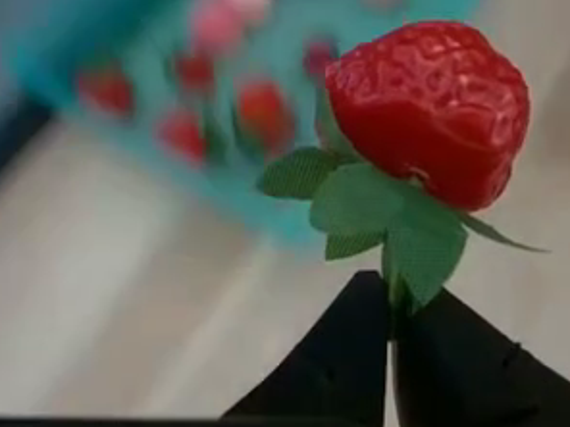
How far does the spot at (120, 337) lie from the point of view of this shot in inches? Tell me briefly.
Roughly 12.6in.
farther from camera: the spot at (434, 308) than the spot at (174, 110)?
no
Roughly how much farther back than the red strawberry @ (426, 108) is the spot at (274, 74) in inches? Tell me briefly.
I'd say 10.9in.
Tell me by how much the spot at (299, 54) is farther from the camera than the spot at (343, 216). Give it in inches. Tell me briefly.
Just about 10.8in.
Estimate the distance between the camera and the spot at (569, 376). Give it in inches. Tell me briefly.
Looks like 11.2in.
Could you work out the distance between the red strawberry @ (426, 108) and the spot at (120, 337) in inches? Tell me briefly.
About 10.2in.
